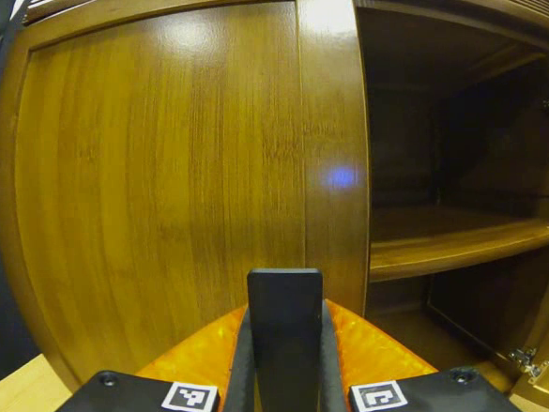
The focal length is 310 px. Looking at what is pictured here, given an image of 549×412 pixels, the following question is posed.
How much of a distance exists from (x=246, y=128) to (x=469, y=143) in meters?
0.426

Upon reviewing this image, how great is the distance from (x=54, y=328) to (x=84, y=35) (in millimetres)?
259

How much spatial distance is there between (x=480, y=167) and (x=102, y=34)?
51.2 cm

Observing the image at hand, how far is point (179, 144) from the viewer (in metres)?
0.164

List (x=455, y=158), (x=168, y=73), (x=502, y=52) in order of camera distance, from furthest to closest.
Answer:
1. (x=455, y=158)
2. (x=502, y=52)
3. (x=168, y=73)

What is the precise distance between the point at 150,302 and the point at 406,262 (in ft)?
0.613

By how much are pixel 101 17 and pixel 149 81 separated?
75mm

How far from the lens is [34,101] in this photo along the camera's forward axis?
6.10 inches

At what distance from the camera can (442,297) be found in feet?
1.745

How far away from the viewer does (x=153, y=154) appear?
0.542ft

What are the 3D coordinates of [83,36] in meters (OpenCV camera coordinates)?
(-0.138, -0.129, 0.147)

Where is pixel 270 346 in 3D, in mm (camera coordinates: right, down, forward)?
(-2, 71, 120)

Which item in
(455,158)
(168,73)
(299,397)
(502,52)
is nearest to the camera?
(299,397)

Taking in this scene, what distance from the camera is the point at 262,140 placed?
16.4 centimetres

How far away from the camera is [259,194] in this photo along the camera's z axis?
6.63 inches

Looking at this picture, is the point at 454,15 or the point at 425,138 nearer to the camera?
the point at 454,15

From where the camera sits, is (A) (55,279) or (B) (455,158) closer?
(A) (55,279)

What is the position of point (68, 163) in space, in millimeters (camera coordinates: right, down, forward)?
(-138, -27, 164)

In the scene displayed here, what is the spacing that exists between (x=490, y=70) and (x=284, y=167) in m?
0.328

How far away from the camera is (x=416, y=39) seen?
0.217 m

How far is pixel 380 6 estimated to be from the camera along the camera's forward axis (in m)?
0.165

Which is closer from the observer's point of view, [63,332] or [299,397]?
[299,397]

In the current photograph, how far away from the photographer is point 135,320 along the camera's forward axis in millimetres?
179
